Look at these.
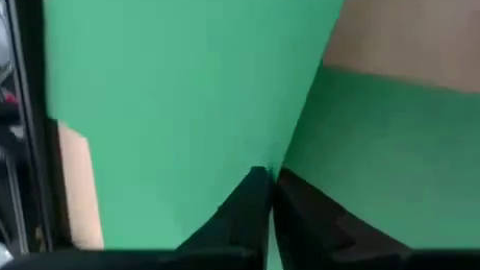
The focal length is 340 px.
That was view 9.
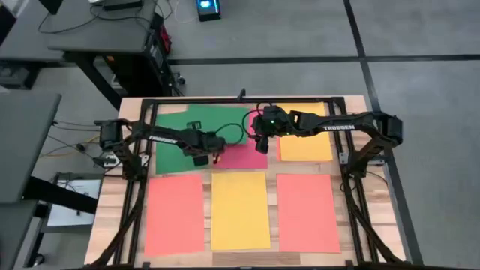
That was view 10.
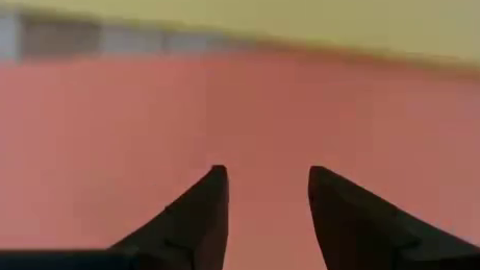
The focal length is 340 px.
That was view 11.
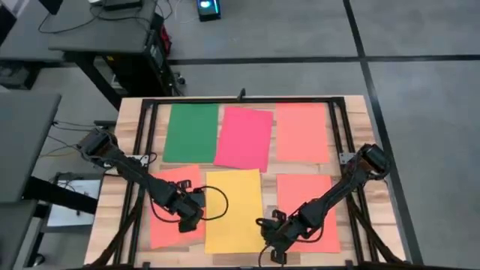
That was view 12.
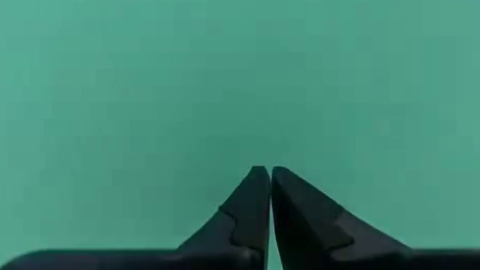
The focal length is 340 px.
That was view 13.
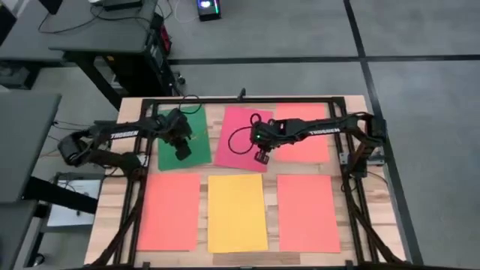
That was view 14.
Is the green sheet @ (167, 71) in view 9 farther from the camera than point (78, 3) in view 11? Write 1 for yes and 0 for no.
1
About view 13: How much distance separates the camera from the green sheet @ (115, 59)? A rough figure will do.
Roughly 12 centimetres.
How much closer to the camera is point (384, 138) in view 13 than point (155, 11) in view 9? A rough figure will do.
5 centimetres.
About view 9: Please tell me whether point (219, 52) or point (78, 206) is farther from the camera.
Point (78, 206).
